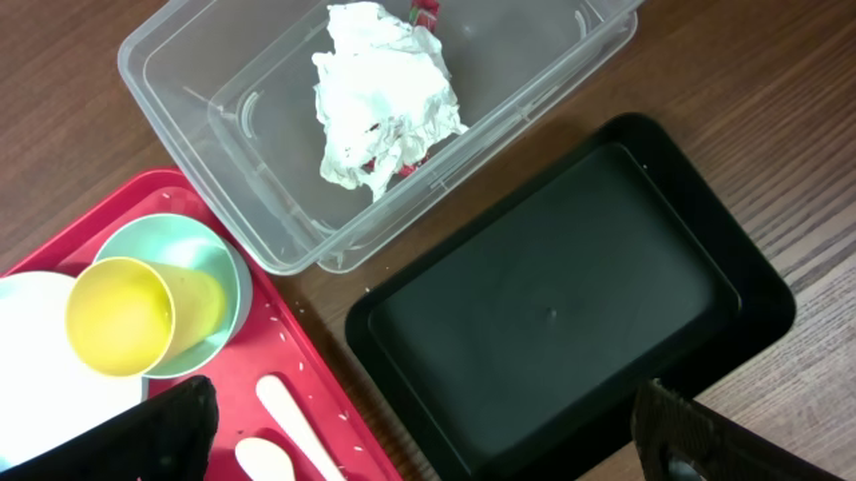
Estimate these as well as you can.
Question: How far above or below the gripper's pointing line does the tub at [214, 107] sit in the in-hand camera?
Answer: Up 2.2 cm.

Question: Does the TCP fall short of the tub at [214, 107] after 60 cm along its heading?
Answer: No.

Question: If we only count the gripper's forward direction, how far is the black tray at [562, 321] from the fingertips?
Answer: 21.0 cm.

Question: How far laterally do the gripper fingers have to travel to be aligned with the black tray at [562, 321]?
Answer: Right 10.7 cm.

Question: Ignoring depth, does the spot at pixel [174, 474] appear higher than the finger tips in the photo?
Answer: No.

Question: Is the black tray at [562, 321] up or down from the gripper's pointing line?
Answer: Down.

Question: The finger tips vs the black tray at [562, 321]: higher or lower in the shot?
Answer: Lower.

